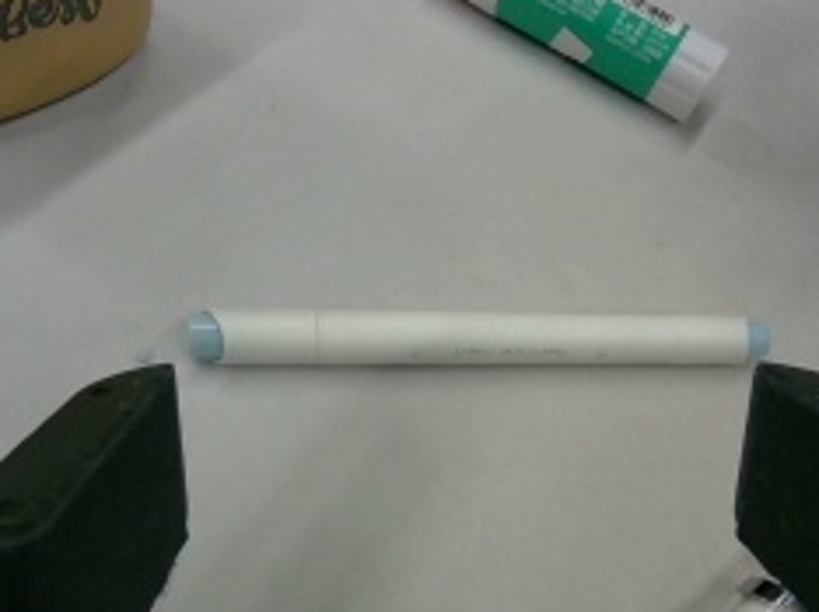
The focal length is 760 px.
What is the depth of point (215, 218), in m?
0.19
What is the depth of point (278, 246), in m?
0.19
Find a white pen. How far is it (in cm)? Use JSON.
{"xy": [239, 337], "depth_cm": 16.6}
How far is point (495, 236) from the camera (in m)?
0.21
